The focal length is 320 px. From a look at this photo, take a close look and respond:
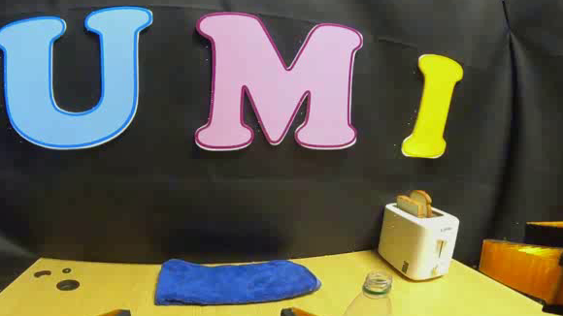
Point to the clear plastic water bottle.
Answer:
[370, 304]

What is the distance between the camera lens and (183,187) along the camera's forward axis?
24.06 inches

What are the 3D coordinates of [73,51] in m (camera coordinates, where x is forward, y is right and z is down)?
(0.474, -0.386, -0.250)

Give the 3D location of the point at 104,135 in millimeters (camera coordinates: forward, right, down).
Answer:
(527, -337, -56)

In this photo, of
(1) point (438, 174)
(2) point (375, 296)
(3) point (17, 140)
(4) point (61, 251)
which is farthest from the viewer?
(1) point (438, 174)

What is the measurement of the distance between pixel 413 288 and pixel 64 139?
83.0cm

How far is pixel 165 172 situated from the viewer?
59.2cm

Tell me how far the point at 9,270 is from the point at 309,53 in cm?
95.3

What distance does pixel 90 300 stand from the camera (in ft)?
1.573

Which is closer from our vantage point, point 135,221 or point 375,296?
point 375,296

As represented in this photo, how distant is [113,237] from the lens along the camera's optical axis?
1.963 feet

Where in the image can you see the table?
(453, 313)

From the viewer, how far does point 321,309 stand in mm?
540

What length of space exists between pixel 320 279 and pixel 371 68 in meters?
0.551

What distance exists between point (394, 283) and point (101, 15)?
903 millimetres

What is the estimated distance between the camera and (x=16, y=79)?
431 millimetres

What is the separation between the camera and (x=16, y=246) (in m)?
0.542

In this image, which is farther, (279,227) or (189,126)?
(279,227)

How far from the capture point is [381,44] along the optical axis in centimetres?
67.1
